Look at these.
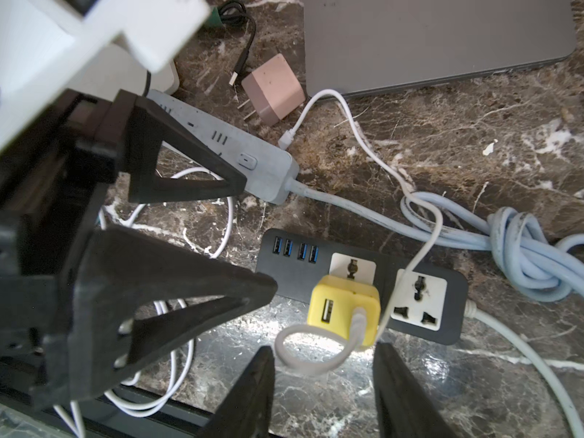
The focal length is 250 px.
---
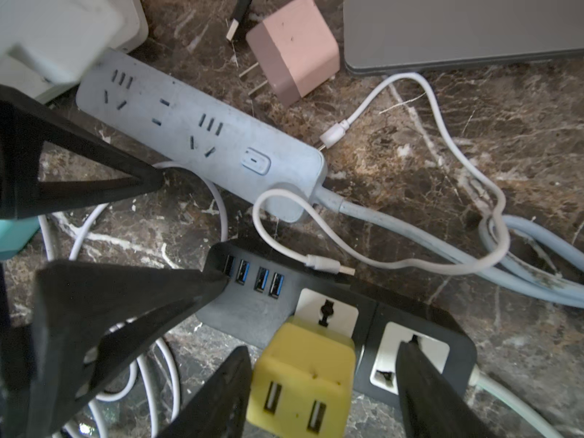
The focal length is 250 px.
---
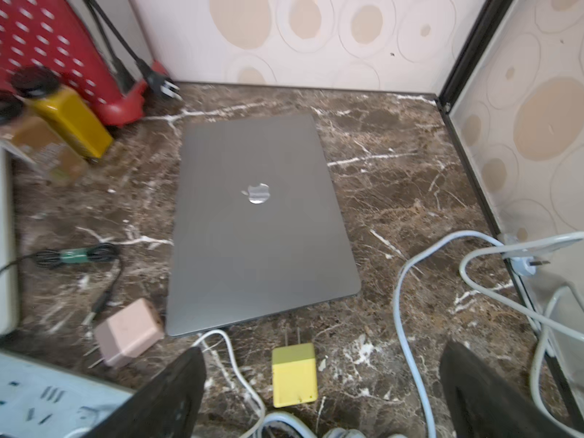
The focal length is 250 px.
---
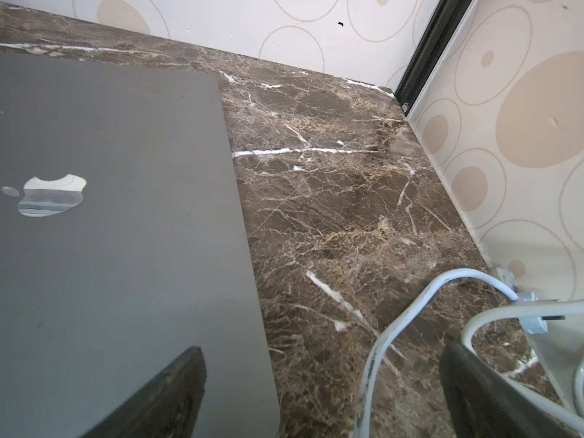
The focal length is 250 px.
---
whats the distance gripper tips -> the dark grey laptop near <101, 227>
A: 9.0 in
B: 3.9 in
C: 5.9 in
C
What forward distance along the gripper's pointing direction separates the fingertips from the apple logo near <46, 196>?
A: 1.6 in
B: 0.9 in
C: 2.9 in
C
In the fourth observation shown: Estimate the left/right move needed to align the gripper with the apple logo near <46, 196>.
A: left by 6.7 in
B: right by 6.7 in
A
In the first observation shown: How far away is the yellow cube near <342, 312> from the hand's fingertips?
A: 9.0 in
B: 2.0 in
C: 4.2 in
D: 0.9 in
B
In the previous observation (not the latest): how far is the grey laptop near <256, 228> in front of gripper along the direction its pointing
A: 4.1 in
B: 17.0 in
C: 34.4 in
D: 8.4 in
D
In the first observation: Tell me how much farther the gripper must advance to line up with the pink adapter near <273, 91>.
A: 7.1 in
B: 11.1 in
A
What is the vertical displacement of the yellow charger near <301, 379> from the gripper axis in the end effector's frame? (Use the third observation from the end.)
down by 0.2 in
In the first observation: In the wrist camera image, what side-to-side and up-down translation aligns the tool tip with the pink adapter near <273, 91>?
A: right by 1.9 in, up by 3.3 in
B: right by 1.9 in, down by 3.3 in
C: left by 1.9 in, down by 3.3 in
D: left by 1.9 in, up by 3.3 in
D
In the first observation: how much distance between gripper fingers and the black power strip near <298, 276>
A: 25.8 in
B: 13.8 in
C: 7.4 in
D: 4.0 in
D
